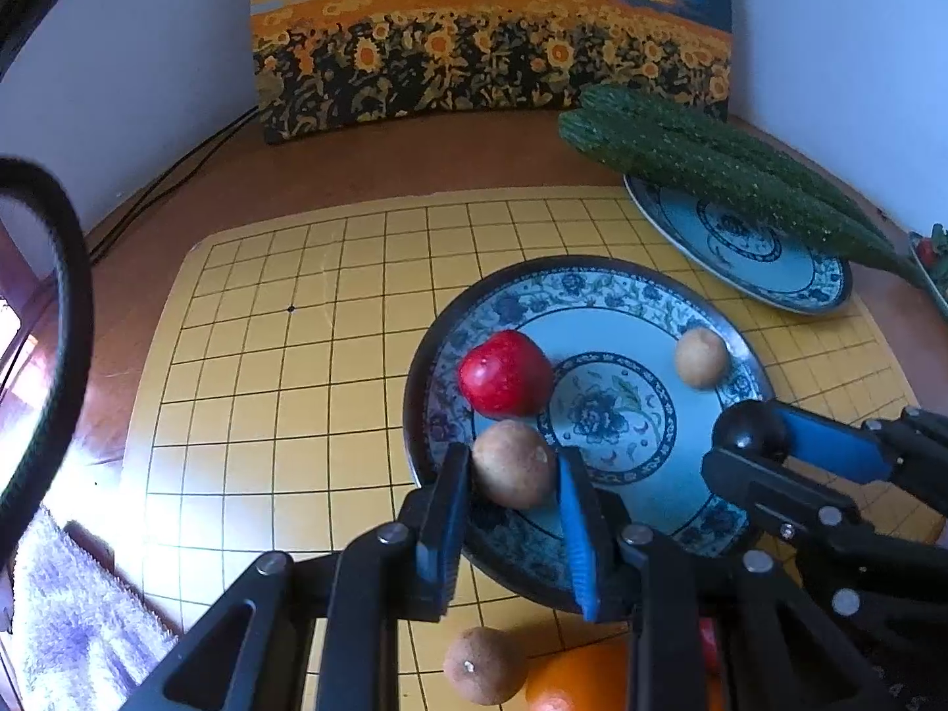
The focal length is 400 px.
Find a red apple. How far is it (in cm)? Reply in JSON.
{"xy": [506, 377], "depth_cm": 12.6}
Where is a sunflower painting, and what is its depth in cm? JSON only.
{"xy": [433, 12], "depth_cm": 24.7}
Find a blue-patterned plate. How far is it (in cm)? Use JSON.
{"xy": [762, 261], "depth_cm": 21.3}
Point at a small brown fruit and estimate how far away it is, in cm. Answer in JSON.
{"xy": [484, 665], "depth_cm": 8.3}
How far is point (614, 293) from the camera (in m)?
0.181
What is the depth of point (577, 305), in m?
0.178
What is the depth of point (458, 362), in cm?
15.4
